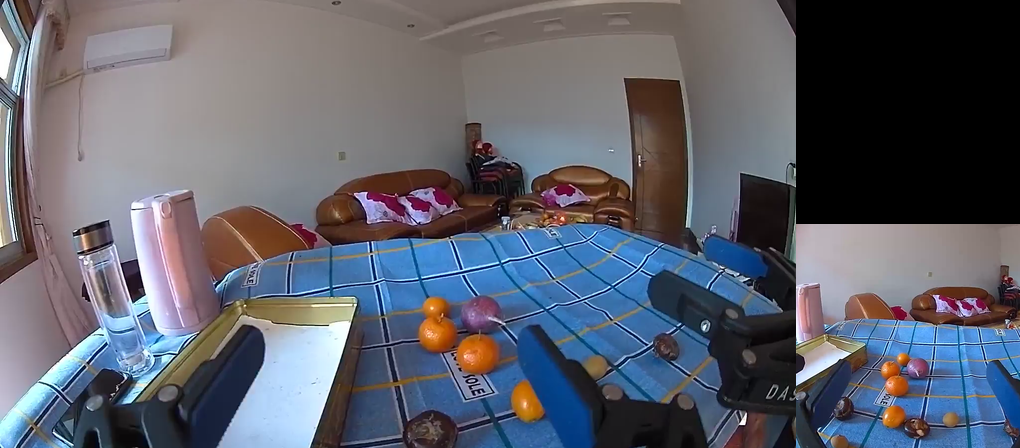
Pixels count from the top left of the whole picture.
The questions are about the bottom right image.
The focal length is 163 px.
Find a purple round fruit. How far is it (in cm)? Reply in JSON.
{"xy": [918, 368], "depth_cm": 34.8}
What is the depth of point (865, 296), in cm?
165.0
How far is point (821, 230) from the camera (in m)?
2.030
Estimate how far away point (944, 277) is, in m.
3.290
